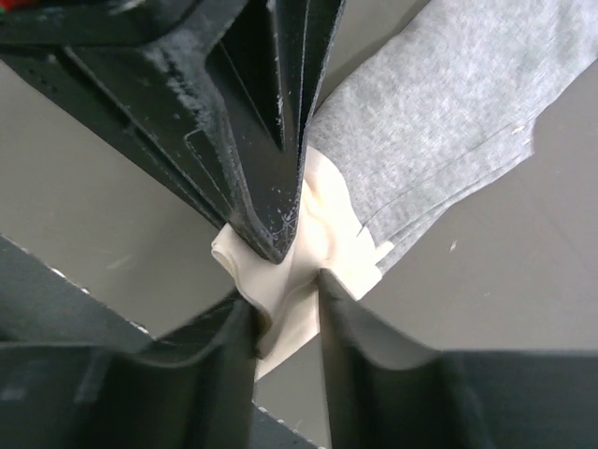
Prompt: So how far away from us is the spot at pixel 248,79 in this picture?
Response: around 74 mm

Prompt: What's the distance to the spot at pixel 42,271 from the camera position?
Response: around 135 mm

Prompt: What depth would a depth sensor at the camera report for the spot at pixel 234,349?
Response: around 78 mm

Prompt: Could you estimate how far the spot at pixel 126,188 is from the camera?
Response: around 142 mm

